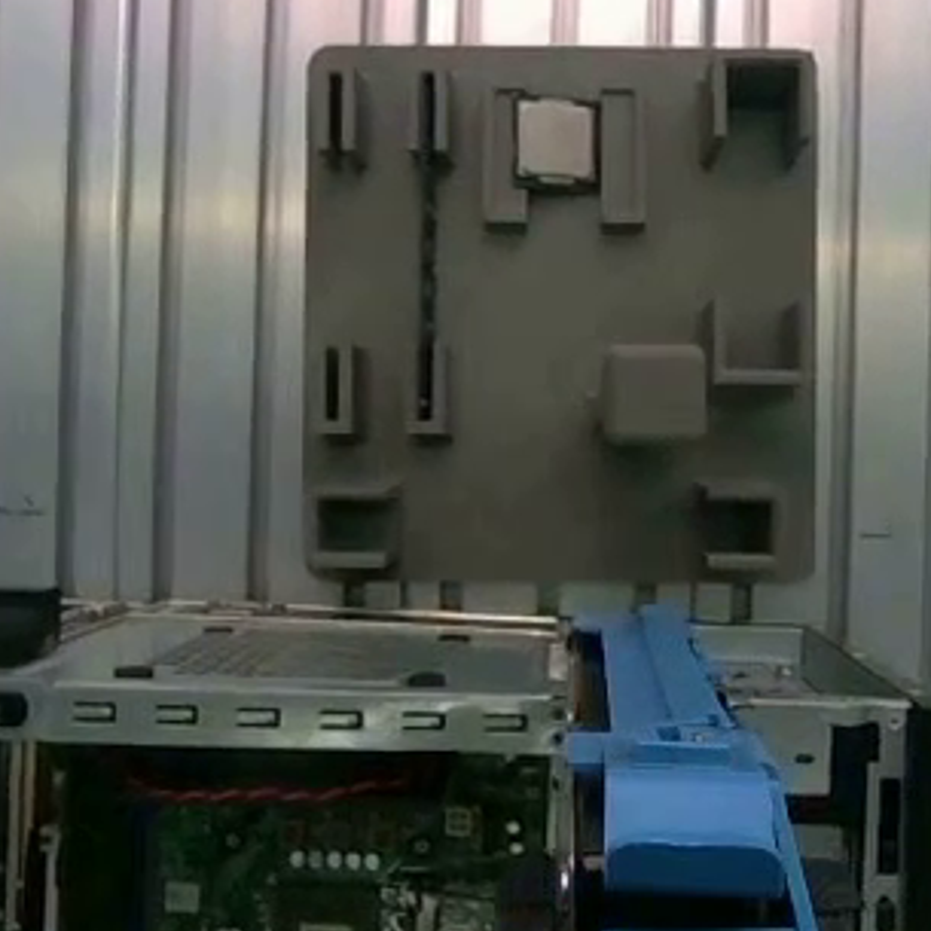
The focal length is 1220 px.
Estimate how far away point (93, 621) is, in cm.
42.6
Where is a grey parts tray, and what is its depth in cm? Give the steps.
Location: (563, 242)
Edge pixels: (561, 50), (561, 578)
Apparent span = 578 − 50 = 528 px
Actual span ≈ 21.4 cm
Depth = focal length × actual span ÷ apparent span = 1220 × 21.4 ÷ 528 = 49.4 cm
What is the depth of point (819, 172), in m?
0.501
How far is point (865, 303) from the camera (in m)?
0.501
